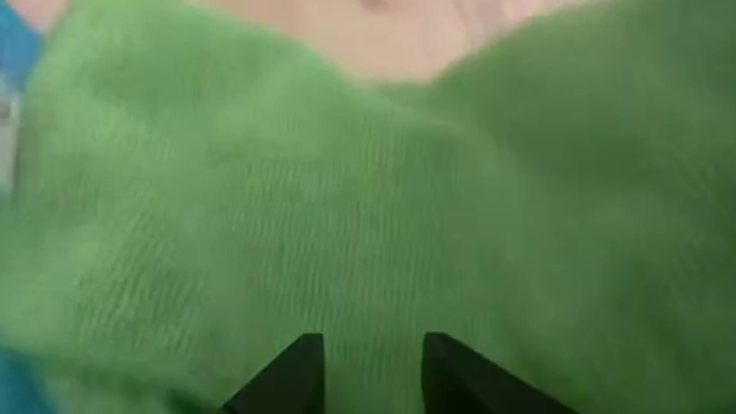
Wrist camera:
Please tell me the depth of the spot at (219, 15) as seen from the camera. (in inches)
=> It's 6.3 in away.
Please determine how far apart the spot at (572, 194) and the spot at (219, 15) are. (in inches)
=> The distance is about 4.1 in.
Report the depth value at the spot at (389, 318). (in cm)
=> Approximately 12.9 cm.
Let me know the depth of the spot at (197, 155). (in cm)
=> 13.8 cm or so.
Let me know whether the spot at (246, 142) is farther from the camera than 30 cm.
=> nope
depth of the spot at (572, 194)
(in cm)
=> Its depth is about 14.5 cm.
